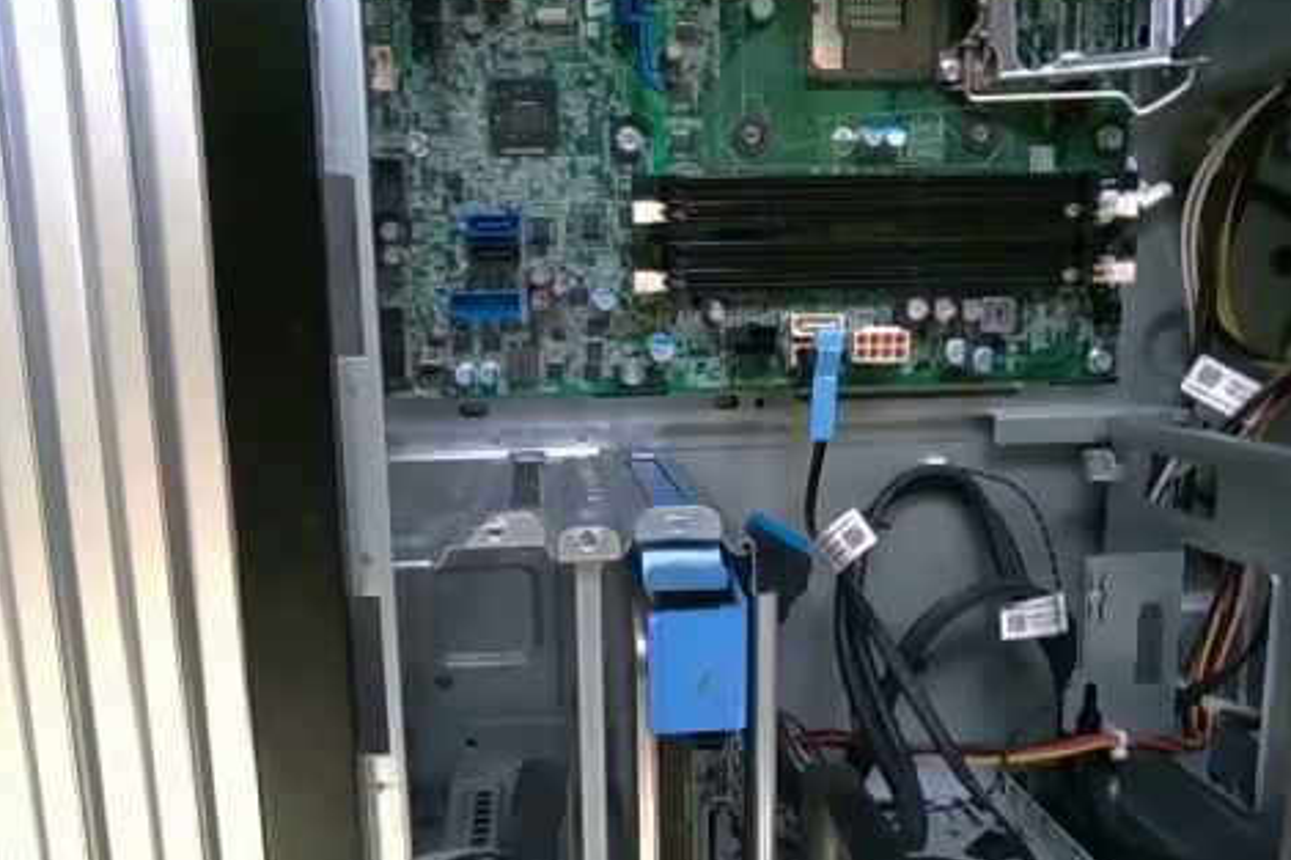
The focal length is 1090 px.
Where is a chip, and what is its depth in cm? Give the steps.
Pixel: (520, 103)
Opposite edges: (524, 81), (524, 155)
Span in the image = 155 - 81 = 74 px
Actual span ≈ 2.2 cm
Depth = focal length * actual span / span in the image = 1090 * 2.2 / 74 = 32.4 cm
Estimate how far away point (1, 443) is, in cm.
36.0
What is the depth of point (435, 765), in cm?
38.1
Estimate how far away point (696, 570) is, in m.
0.216
